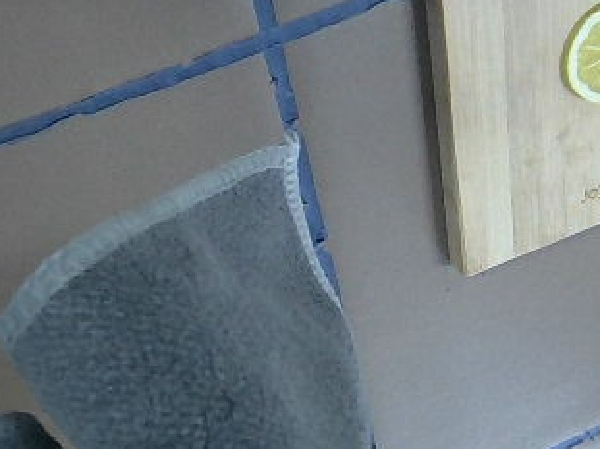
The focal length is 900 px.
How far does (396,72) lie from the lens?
489mm

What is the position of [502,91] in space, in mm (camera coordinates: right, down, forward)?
(111, -73, 502)

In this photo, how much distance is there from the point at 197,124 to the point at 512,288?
0.255m

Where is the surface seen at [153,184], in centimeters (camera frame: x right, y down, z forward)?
(-7.6, -2.1, 46.2)

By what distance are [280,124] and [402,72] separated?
7.3 cm

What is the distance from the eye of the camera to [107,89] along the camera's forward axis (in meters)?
0.431

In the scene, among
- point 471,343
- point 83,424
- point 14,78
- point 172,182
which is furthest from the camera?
point 471,343

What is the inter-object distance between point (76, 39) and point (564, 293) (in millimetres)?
373

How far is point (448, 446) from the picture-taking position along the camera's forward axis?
25.40 inches

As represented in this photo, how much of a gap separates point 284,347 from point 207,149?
30.3 centimetres

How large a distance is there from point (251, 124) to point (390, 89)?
8.0 cm

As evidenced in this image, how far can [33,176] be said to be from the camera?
435 mm

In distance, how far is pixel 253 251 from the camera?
0.186 meters

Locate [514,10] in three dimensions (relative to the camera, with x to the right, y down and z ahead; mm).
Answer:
(111, -112, 481)

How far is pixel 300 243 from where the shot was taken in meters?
0.205

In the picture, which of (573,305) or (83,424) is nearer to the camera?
(83,424)

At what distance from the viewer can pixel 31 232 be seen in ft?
1.467

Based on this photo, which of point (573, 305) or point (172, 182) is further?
point (573, 305)

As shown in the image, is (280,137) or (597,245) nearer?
(280,137)

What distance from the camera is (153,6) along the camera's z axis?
0.421 m

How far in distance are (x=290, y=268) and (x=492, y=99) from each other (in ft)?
1.098

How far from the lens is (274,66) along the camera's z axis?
459 mm

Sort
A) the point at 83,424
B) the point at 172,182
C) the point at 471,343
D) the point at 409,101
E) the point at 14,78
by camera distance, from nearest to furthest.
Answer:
1. the point at 83,424
2. the point at 14,78
3. the point at 172,182
4. the point at 409,101
5. the point at 471,343
